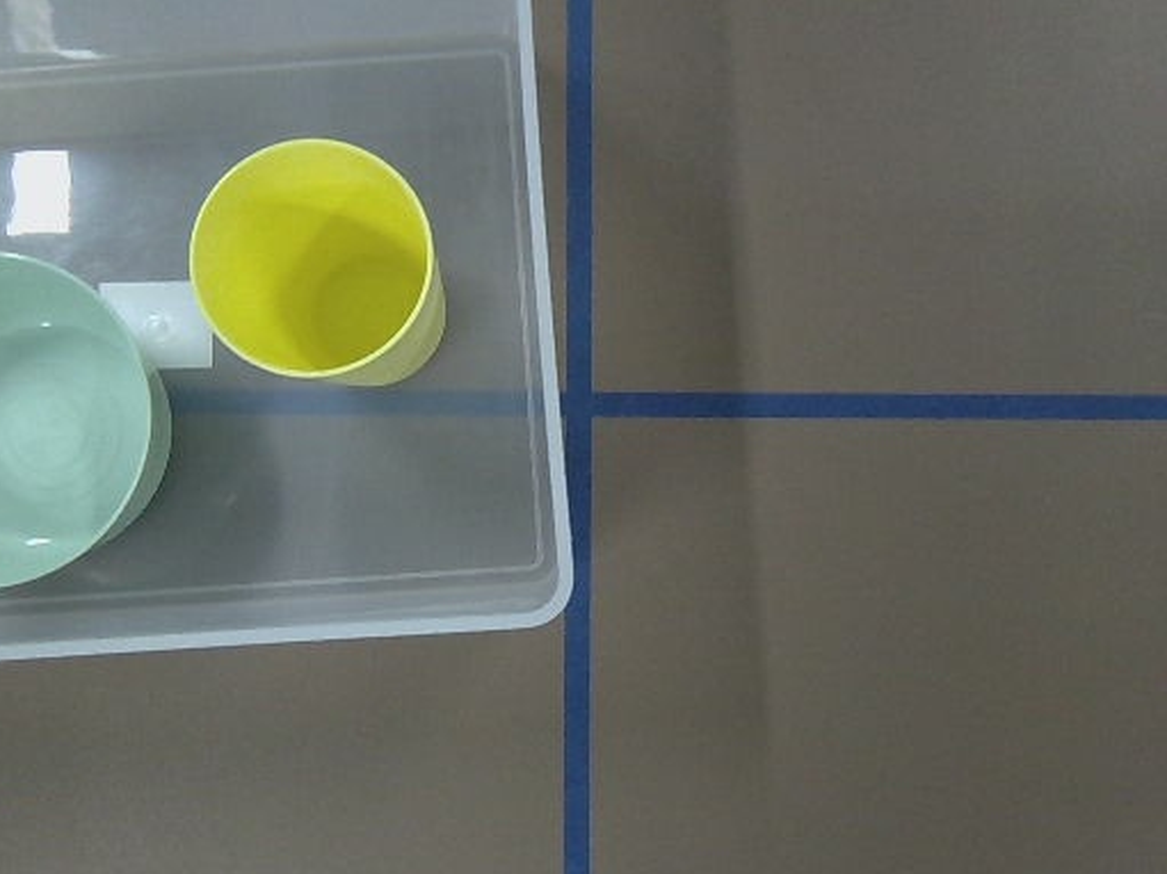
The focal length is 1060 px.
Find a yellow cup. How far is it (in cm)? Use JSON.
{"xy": [320, 259], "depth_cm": 39.5}
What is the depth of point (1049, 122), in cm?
41.1
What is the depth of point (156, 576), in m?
0.40
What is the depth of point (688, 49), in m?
0.41
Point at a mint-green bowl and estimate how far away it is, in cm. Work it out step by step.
Location: (17, 423)
Edge pixels: (30, 259), (30, 580)
Apparent size = 580 - 259 = 321 px
Real size ~ 11.4 cm
Depth = focal length * real size / apparent size = 1060 * 11.4 / 321 = 37.6 cm
